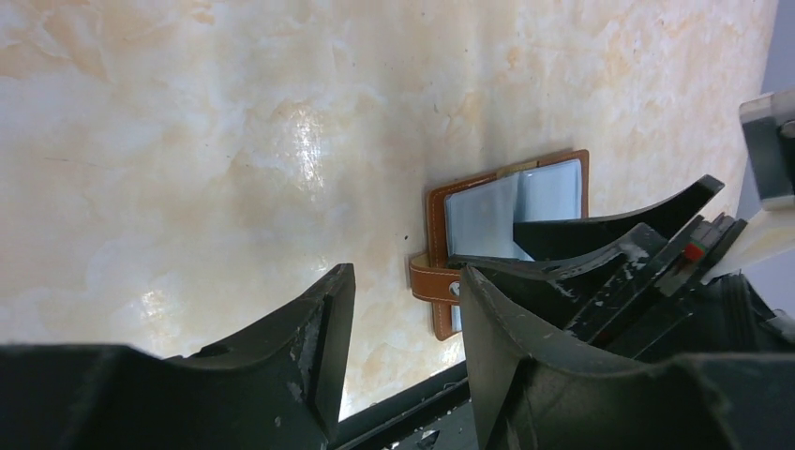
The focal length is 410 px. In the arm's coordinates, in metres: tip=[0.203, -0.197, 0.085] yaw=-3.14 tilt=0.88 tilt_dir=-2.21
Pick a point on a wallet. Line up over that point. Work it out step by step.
Wallet: at (434, 278)
Where the gripper would land: (319, 239)
Offset right in the picture ~ 0.061 m
Offset up in the picture ~ -0.028 m
Picture right, in the arm's axes = (cos(yaw), sin(yaw)) = (cos(-3.14), sin(-3.14)) = (-1.000, -0.002)
Picture up, in the arm's axes = (-sin(yaw), cos(yaw)) = (0.002, -1.000)
Move = offset right * picture right + offset up * picture up = 0.061 * (-1.000, -0.002) + (-0.028) * (0.002, -1.000) = (-0.061, 0.028) m
Target = tip + move = (0.203, -0.197) + (-0.061, 0.028) = (0.142, -0.169) m
Length of the move = sqrt((-0.061)**2 + 0.028**2) = 0.067 m
Already lined up (within 0.02 m)? 0.067 >= 0.02, so no
